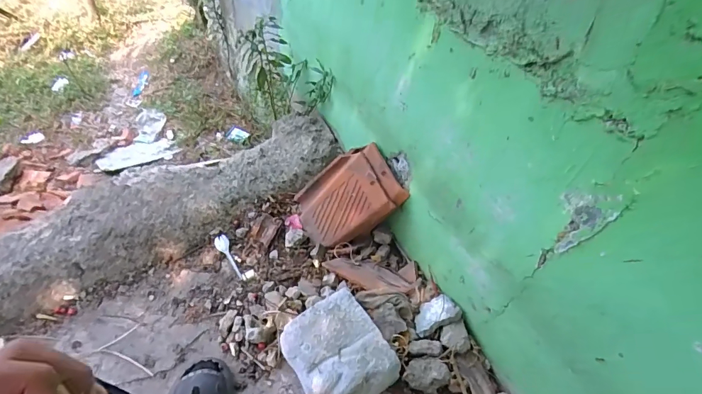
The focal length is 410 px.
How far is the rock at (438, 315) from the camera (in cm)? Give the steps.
Opposite edges: (415, 331), (460, 308)
Real span ≈ 12.2 cm
Span in the image = √((460 − 415)² + (331 − 308)²) = 51 px
Distance from the camera = focal length × real span ÷ span in the image = 410 × 12.2 ÷ 51 = 98.1 cm
